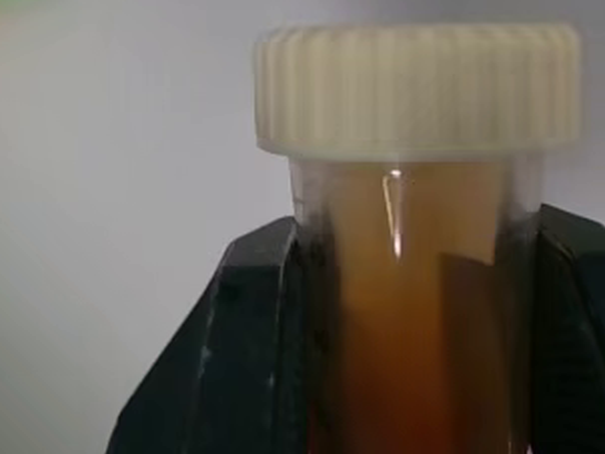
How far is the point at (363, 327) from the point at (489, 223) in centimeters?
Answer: 1.6
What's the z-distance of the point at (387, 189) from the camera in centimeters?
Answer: 7.6
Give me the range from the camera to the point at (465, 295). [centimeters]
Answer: 7.8
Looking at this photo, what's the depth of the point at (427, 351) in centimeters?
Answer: 7.8
